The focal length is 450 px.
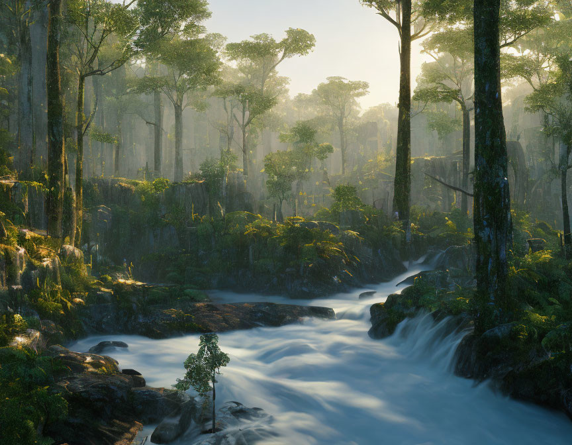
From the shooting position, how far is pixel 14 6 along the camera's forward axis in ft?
57.8

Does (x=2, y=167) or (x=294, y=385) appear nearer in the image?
(x=294, y=385)

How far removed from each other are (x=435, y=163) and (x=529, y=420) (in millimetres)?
30215

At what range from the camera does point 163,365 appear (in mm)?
9453

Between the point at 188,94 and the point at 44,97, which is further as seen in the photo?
the point at 188,94

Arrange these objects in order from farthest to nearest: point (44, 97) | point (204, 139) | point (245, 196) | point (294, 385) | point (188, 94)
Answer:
point (204, 139), point (188, 94), point (245, 196), point (44, 97), point (294, 385)

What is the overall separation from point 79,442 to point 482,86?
8.84 meters

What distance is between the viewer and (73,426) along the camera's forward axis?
6203 millimetres

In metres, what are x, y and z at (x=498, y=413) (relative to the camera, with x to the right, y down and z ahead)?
(3.43, 3.09, 7.24)

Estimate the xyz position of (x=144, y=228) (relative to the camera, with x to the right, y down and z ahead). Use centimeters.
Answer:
(-661, 29, 2095)

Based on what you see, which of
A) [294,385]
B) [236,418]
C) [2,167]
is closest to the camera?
[236,418]

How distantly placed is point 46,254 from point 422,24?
88.5 ft

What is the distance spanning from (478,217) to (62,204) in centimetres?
1145

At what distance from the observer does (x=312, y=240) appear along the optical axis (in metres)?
18.5

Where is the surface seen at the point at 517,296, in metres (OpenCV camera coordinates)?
(4.84, 1.55, 9.38)

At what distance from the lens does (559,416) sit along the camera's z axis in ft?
22.5

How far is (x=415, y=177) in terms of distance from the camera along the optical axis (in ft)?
121

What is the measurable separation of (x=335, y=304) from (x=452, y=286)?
13.1 feet

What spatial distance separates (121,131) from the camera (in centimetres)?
4806

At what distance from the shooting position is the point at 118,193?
22281mm

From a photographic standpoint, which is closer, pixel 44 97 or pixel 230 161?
pixel 44 97

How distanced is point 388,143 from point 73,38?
42.4 meters

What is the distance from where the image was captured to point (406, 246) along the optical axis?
20.0 metres
